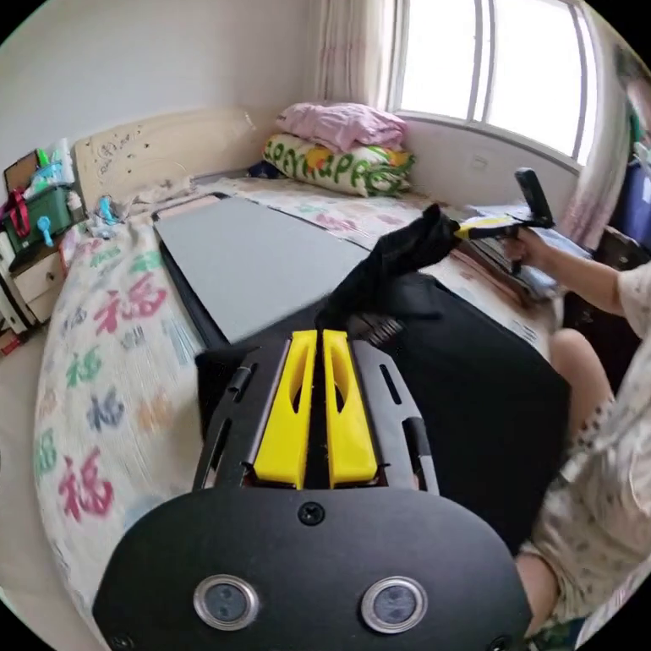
What's nearer the camera in this picture, the spot at (177,298) or the spot at (211,227)?
Answer: spot at (177,298)
What's nearer the camera in this picture, the spot at (254,232) or the spot at (117,309)?
Answer: spot at (117,309)
What's nearer the camera in this picture, the spot at (225,329) or the spot at (306,255)?
Answer: spot at (225,329)
camera to the spot at (143,213) distance pls
Measure in inches. Leave out the unit.
Answer: 49.0
How far is the spot at (117,309) away from the spot at (177,298), in inches? Leave out the unit.
Answer: 8.5
